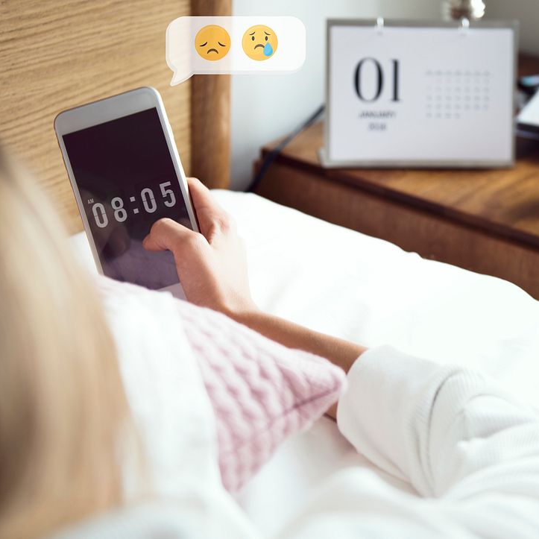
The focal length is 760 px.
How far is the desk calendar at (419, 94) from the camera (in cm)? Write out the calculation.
Endpoints: (325, 87), (515, 87)
True size: about 25.9 cm
Size in the image = 515 - 325 = 190 px
Distance = focal length * true size / size in the image = 760 * 25.9 / 190 = 103.6 cm
